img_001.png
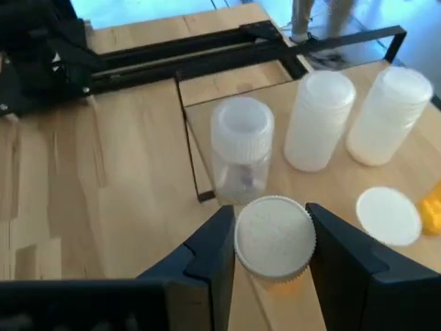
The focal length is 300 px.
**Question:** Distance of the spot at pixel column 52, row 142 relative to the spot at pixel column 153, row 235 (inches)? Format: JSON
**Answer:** {"answer_in": 7.9}

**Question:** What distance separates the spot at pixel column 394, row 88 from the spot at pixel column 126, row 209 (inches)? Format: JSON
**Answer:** {"answer_in": 11.7}

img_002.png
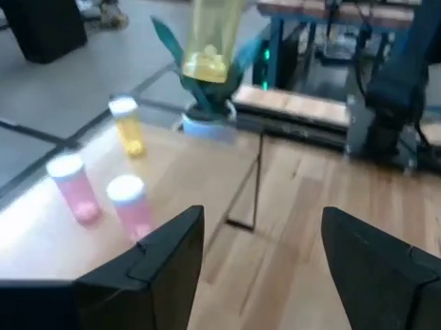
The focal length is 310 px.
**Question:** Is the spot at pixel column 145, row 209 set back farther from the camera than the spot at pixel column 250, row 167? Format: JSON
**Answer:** {"answer": false}

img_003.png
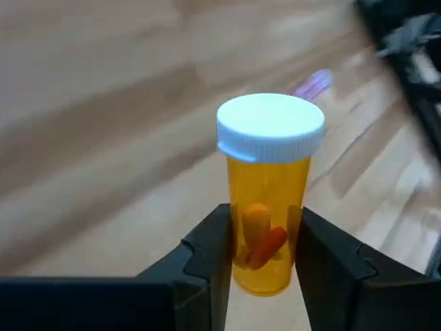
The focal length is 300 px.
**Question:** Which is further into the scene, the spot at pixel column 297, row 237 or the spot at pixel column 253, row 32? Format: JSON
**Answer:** {"answer": "spot at pixel column 253, row 32"}

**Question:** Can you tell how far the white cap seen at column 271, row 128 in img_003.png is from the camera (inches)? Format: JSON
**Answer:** {"answer_in": 2.8}

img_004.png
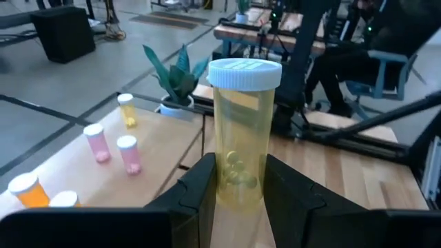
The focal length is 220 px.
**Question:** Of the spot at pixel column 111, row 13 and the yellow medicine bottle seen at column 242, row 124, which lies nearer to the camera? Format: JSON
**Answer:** {"answer": "yellow medicine bottle seen at column 242, row 124"}

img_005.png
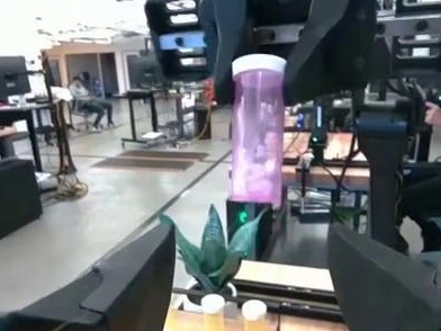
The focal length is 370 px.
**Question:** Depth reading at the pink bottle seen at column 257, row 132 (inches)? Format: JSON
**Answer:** {"answer_in": 5.8}

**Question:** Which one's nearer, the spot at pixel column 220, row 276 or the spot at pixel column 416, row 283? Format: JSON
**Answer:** {"answer": "spot at pixel column 416, row 283"}

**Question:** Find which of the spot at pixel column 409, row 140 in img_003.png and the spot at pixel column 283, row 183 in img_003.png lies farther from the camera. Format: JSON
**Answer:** {"answer": "spot at pixel column 409, row 140 in img_003.png"}

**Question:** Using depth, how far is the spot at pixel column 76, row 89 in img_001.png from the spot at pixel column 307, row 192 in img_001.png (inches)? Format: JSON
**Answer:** {"answer_in": 15.1}

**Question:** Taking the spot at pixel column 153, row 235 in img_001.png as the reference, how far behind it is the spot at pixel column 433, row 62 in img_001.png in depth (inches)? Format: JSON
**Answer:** {"answer_in": 58.6}

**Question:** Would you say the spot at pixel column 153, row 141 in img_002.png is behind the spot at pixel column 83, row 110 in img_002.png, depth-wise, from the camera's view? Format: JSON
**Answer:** {"answer": false}

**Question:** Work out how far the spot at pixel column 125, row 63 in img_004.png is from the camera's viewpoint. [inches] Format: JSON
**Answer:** {"answer_in": 117.8}

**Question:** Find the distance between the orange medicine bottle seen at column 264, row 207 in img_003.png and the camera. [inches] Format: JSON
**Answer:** {"answer_in": 3.2}

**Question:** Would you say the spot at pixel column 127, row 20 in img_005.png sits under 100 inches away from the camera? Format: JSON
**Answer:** {"answer": false}

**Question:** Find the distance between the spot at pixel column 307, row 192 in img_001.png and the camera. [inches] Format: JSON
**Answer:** {"answer_in": 7.4}

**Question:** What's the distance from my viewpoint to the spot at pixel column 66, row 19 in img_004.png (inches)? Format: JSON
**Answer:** {"answer_in": 106.5}

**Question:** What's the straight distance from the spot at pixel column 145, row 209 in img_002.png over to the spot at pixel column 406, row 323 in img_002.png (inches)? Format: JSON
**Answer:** {"answer_in": 8.5}

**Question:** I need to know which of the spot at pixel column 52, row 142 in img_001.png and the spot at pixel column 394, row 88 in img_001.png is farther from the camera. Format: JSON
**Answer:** {"answer": "spot at pixel column 52, row 142 in img_001.png"}

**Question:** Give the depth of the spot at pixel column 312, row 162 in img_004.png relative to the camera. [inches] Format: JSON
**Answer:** {"answer_in": 23.6}

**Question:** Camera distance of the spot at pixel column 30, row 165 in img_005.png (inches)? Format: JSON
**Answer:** {"answer_in": 129.1}

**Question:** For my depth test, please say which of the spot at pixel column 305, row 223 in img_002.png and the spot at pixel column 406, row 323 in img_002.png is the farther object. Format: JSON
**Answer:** {"answer": "spot at pixel column 305, row 223 in img_002.png"}

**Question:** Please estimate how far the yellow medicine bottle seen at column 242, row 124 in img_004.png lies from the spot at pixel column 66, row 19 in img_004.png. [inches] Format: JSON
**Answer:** {"answer_in": 137.3}

